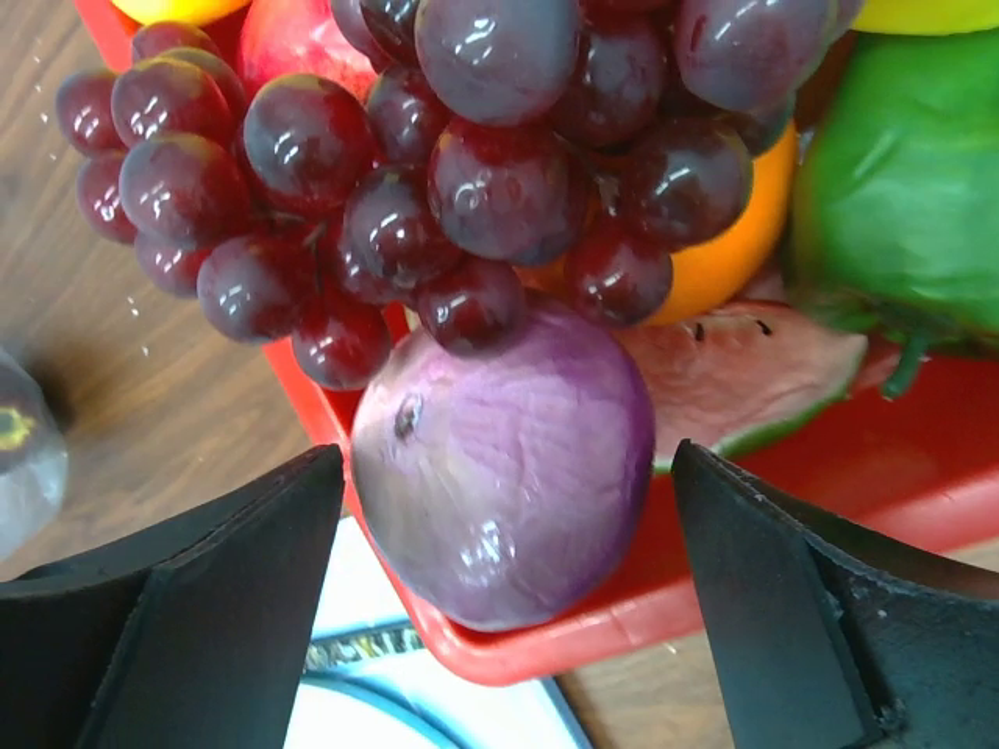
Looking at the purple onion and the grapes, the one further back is the purple onion.
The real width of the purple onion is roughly 6.6cm.
